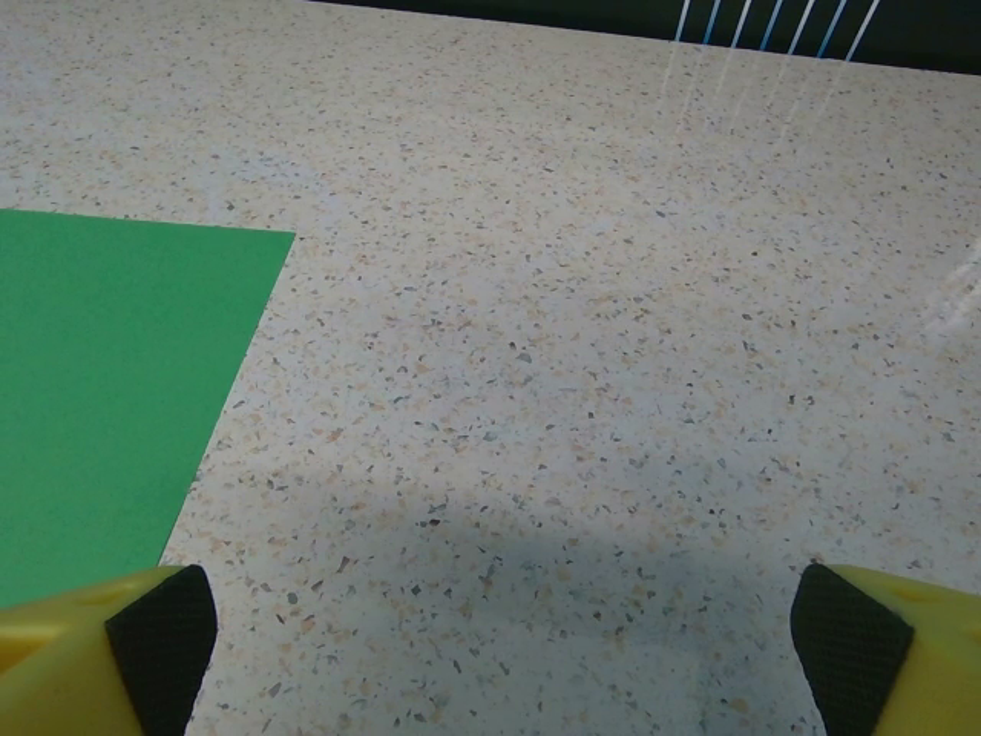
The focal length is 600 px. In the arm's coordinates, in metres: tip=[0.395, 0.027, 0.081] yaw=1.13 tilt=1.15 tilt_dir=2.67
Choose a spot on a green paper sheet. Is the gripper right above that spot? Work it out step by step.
Green paper sheet: at (131, 318)
Where the gripper would land: (484, 697)
Offset right in the picture ≈ -0.130 m
Offset up in the picture ≈ 0.123 m
Picture right, in the arm's axes = (cos(yaw), sin(yaw)) = (cos(1.13), sin(1.13)) = (0.427, 0.904)
Picture up, in the arm's axes = (-sin(yaw), cos(yaw)) = (-0.904, 0.427)
Move = offset right · picture right + offset up · picture up = -0.130 · (0.427, 0.904) + 0.123 · (-0.904, 0.427) = (-0.167, -0.065) m
New position = tip + move = (0.395, 0.027) + (-0.167, -0.065) = (0.228, -0.038) m
Length of the move = √((-0.167)² + (-0.065)²) = 0.179 m
Lined up (within 0.02 m)? 0.179 ≥ 0.02, so no
